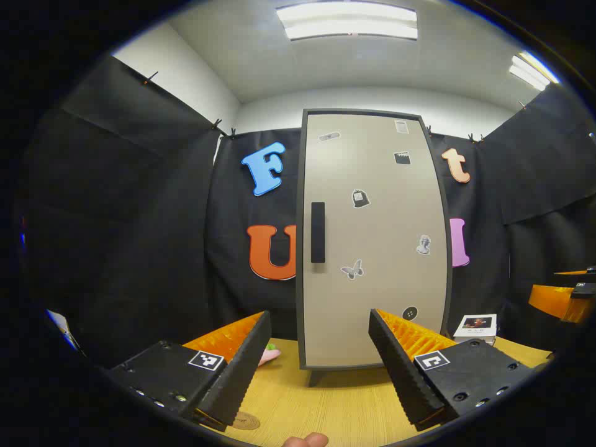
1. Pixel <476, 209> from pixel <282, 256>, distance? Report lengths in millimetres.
approximately 1112 millimeters
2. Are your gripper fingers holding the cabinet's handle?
No, your gripper fingers are open and not holding the handle.
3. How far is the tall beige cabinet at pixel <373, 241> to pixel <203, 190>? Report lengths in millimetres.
approximately 893 millimeters
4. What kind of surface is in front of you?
It is a light wooden surface.
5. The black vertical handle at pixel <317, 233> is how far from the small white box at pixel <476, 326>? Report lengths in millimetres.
approximately 679 millimeters
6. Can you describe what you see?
A tall beige cabinet with a black handle and several stickers stands on a light wooden surface, with black sheets and large colourful letters behind it and gripper fingers in the foreground.
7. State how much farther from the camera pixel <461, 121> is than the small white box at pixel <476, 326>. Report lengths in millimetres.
approximately 787 millimeters
